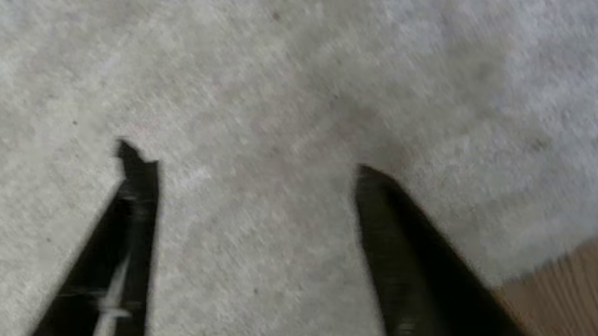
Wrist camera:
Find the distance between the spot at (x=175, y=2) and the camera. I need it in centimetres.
About 35.6 cm from the camera.
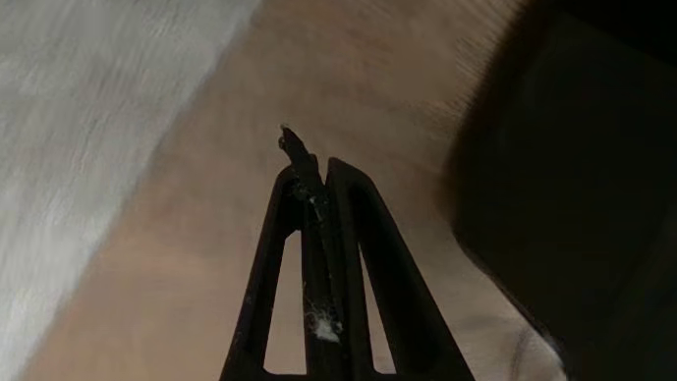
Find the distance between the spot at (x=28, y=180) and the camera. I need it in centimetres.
About 27.5 cm from the camera.
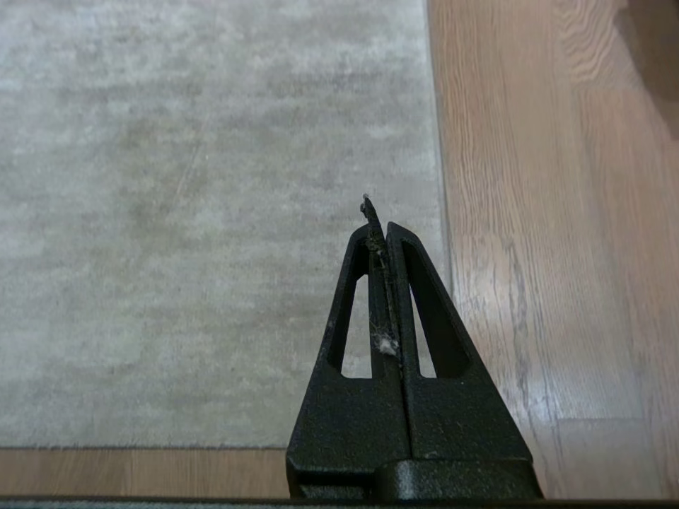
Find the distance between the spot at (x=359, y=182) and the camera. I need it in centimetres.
About 82.2 cm from the camera.
